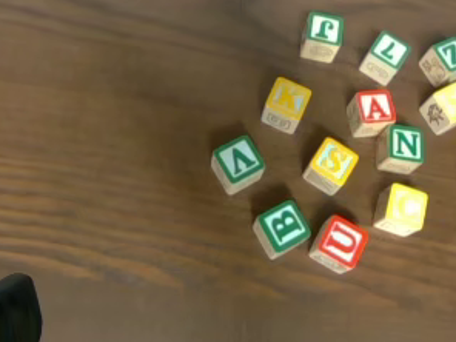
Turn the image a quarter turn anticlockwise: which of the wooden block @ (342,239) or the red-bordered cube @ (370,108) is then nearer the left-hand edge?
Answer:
The red-bordered cube.
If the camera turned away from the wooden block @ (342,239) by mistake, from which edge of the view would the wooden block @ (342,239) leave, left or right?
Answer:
Right.
